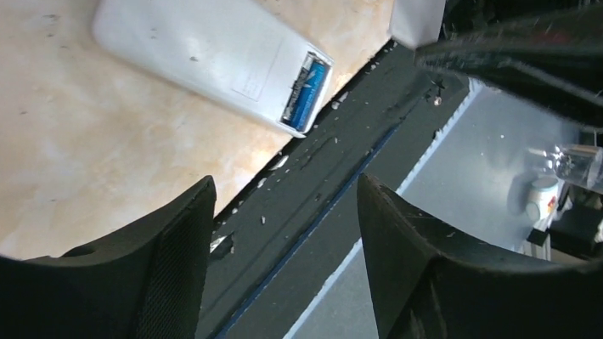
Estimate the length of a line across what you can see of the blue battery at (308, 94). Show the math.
Physical size: about 4.2 cm
Edge pixels: (294, 128), (321, 64)
Apparent size = sqrt((321 - 294)^2 + (128 - 64)^2) = 69 px
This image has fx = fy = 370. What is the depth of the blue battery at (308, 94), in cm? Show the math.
Depth = focal length * physical size / apparent size = 370 * 4.2 / 69 = 22.5 cm
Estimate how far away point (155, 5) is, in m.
0.153
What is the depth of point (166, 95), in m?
0.182
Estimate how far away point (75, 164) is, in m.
0.163
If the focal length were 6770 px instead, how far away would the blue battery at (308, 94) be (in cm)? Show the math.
Depth = focal length * physical size / apparent size = 6770 * 4.2 / 69 = 412.1 cm
